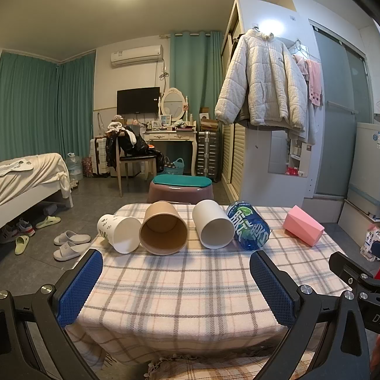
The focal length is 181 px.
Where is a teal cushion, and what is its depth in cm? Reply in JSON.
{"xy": [182, 181], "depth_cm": 93.1}
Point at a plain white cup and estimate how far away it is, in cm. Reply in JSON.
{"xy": [213, 223], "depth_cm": 33.0}
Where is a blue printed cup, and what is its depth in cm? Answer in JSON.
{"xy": [248, 226], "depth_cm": 31.3}
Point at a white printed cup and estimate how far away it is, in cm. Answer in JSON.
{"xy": [120, 232], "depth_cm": 31.2}
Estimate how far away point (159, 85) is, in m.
2.446
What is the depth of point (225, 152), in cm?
230.4
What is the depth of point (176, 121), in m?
2.459
